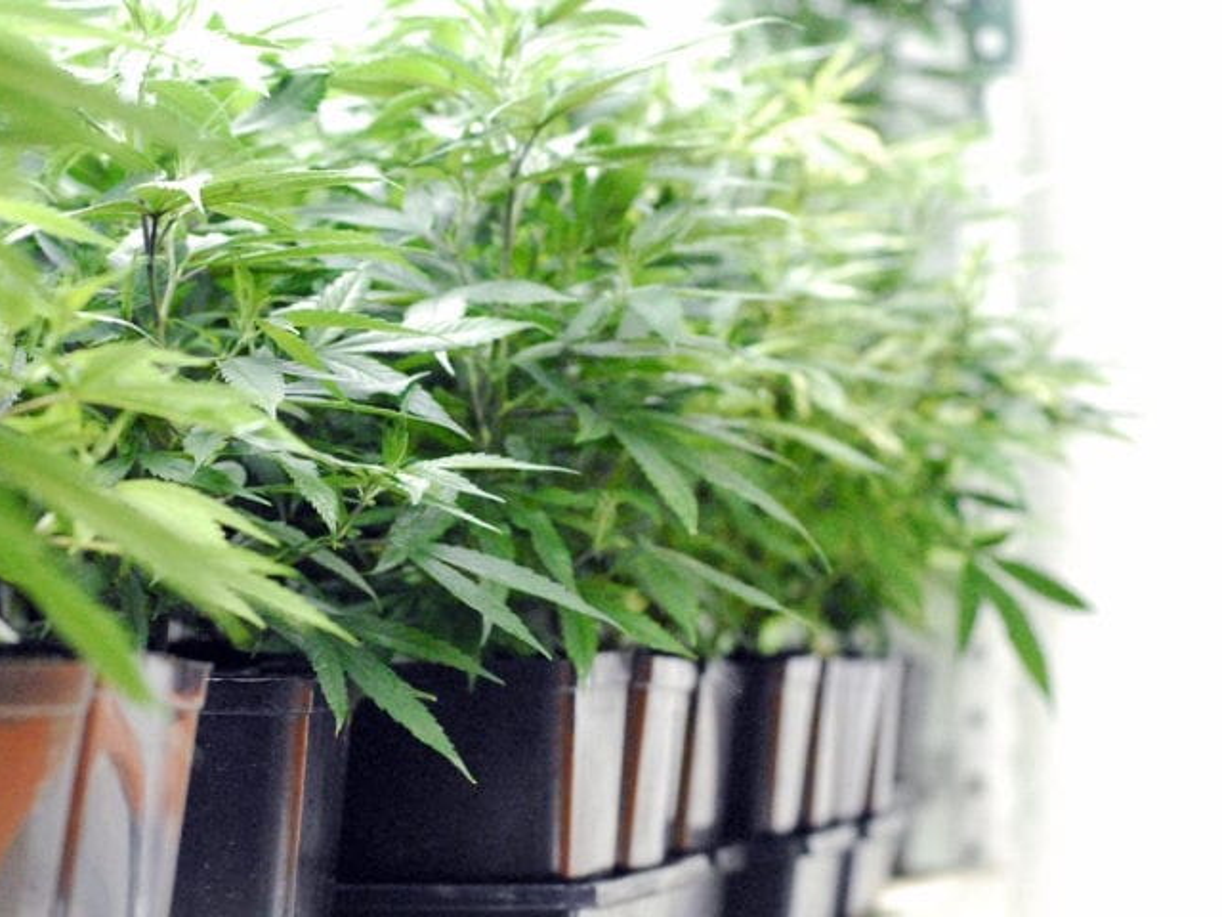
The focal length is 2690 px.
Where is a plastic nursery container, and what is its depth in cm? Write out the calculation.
Pixel: (510, 767)
Edges: (340, 835), (623, 728)
Span in pixels = sqrt((623 - 340)^2 + (835 - 728)^2) = 303 px
True span: about 16.8 cm
Depth = focal length * true span / span in pixels = 2690 * 16.8 / 303 = 149.1 cm
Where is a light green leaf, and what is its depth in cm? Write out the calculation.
Pixel: (516, 577)
Edges: (432, 547), (608, 618)
Span in pixels = sqrt((608 - 432)^2 + (618 - 547)^2) = 190 px
True span: about 9.0 cm
Depth = focal length * true span / span in pixels = 2690 * 9.0 / 190 = 127.4 cm
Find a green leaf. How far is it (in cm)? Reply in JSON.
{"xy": [27, 566], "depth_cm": 91.1}
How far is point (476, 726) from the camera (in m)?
1.500
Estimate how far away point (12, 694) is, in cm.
105.8
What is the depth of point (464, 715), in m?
1.502
